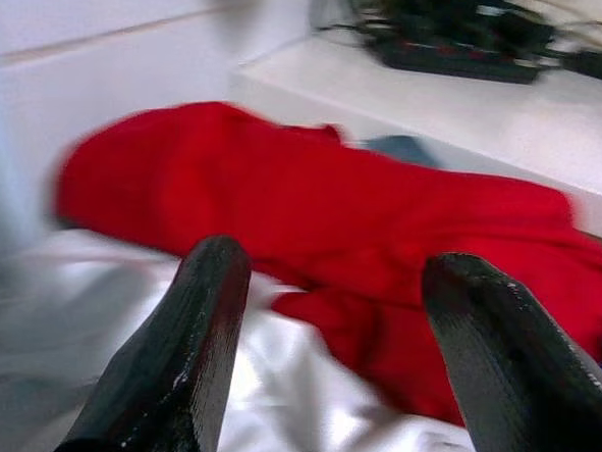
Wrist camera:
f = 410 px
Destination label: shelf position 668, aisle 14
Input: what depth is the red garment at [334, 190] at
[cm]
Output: Approximately 21.6cm.
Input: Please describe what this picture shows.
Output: Two gripper fingers extend over a heap of red and white fabric beside a pale ledge, on which some dark equipment and cables rest.
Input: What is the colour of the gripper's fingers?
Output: Black
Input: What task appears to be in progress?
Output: Handling cloth items
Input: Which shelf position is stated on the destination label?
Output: 668
